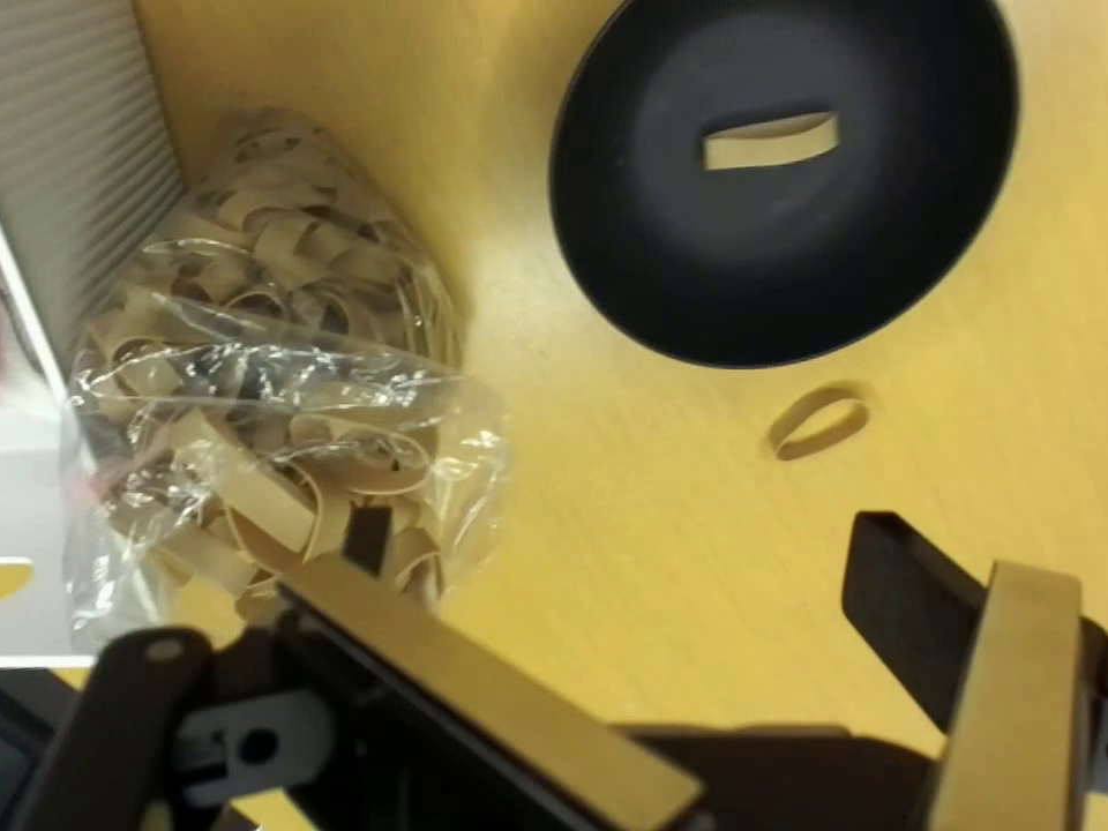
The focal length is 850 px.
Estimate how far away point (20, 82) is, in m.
0.287
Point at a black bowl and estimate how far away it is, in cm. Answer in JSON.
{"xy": [749, 263], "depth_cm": 39.7}
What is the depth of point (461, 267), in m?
0.429
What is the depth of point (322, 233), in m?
0.324
